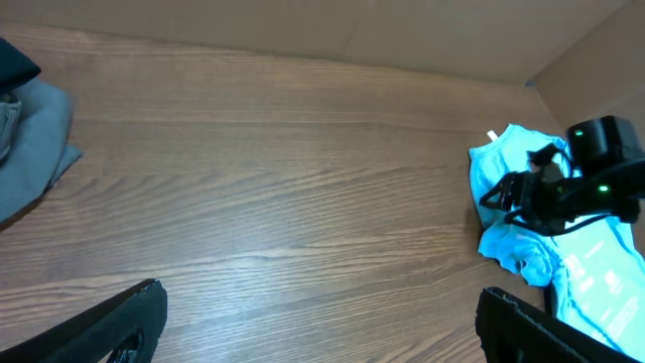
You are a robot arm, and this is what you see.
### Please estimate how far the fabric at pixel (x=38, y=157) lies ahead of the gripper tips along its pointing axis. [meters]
Roughly 0.267 m.

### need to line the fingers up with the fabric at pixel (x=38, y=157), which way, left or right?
Left, as far as I can tell.

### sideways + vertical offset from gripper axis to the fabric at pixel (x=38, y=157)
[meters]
It's 0.320 m to the left and 0.063 m down.

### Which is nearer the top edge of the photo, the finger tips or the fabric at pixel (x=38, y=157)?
The fabric at pixel (x=38, y=157) is closer to the top edge than the finger tips.

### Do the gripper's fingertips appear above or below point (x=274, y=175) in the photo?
The gripper's fingertips appear below point (x=274, y=175) in the photo.

